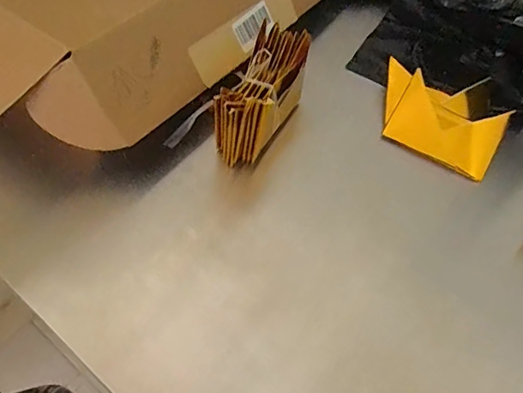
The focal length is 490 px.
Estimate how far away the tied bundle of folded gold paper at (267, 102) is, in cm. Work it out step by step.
Opposite edges: (306, 29), (222, 160)
Real size ≈ 13.8 cm
Apparent size = √((306 − 222)² + (160 − 29)²) = 156 px
Distance = focal length × real size ÷ apparent size = 490 × 13.8 ÷ 156 = 43.3 cm
